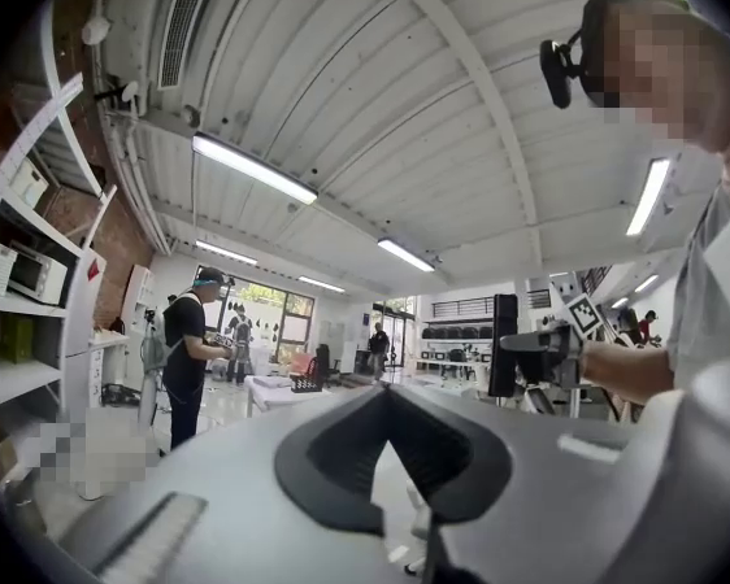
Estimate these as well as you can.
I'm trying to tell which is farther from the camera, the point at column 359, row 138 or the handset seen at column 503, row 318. The point at column 359, row 138.
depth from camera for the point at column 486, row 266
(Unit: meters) 3.513 m.
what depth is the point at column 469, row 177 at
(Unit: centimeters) 167.3 cm.
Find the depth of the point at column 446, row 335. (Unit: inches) 143.9 in.
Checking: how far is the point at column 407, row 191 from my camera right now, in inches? 80.7 in.
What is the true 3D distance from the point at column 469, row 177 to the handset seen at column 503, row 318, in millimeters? 2017 mm.
